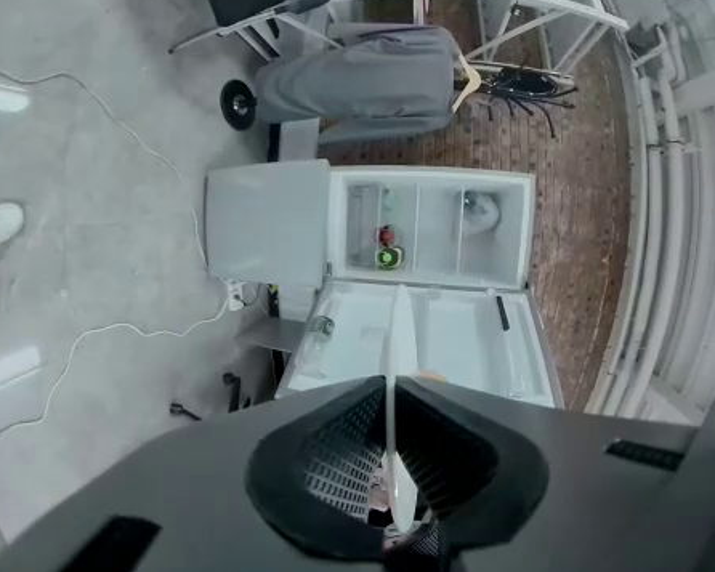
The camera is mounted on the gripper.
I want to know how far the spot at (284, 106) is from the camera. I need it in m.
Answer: 0.976 m
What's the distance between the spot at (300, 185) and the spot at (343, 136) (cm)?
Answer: 31.8 cm
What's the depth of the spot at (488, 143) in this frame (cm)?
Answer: 118.9 cm
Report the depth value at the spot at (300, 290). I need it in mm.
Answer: 1659 mm
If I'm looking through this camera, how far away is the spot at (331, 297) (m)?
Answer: 0.879 m
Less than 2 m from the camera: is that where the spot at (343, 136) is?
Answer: yes
